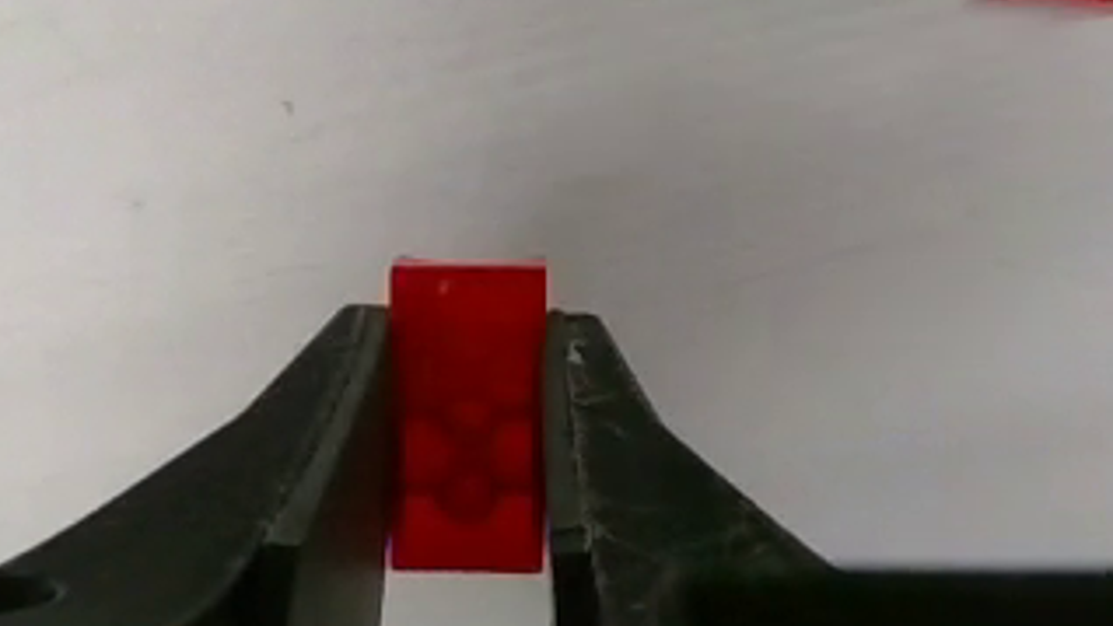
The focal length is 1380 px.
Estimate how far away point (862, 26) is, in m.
0.189
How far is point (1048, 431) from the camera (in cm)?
21.7
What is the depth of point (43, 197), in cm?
20.8
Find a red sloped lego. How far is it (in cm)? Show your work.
Location: (463, 316)
Opposite edges: (467, 267), (467, 568)
Size in pixels = 568 − 267 = 301 px
Physical size ≈ 3.0 cm
Distance = focal length × physical size ÷ size in pixels = 1380 × 3.0 ÷ 301 = 13.8 cm
